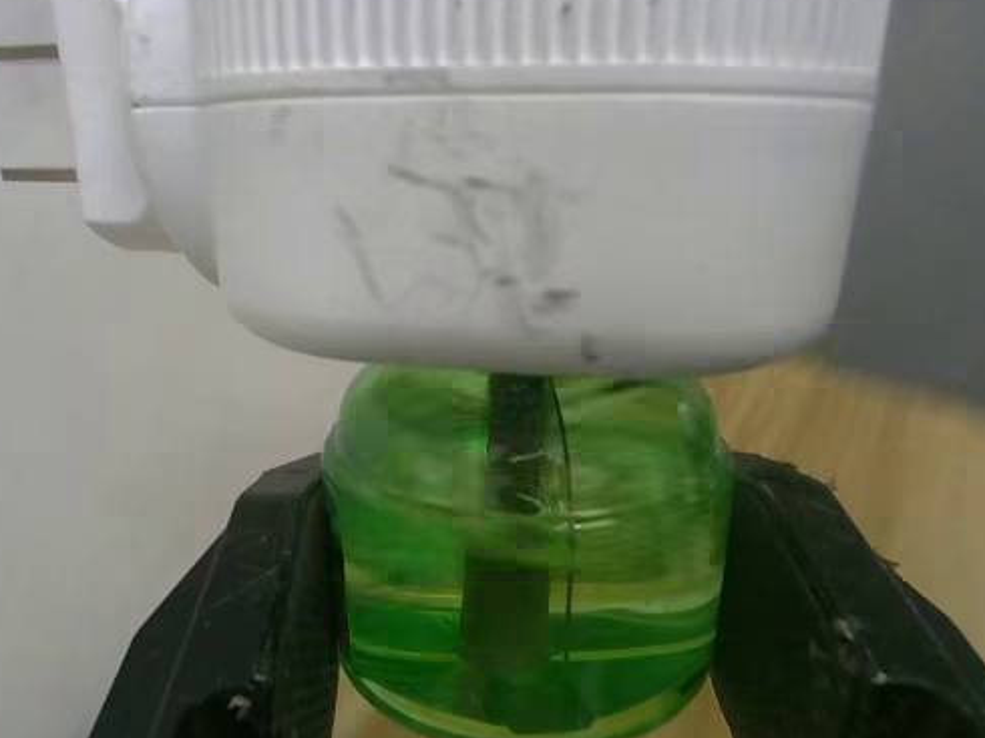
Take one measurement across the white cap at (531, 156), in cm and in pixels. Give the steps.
Actual span ~ 6.5 cm
Edge pixels: (77, 156), (863, 156)
Apparent span = 863 - 77 = 786 px
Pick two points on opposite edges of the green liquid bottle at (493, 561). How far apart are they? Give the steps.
Actual span ~ 3.6 cm
Edge pixels: (345, 554), (721, 574)
Apparent span = sqrt((721 - 345)**2 + (574 - 554)**2) = 377 px
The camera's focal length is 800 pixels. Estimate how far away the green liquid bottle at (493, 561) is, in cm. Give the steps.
Distance = focal length * actual span / apparent span = 800 * 3.6 / 377 = 7.6 cm
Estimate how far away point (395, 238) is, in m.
0.055
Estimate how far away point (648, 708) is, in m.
0.077
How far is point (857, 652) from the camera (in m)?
0.061
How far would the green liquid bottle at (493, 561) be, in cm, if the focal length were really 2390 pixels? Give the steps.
Distance = focal length * actual span / apparent span = 2390 * 3.6 / 377 = 22.8 cm
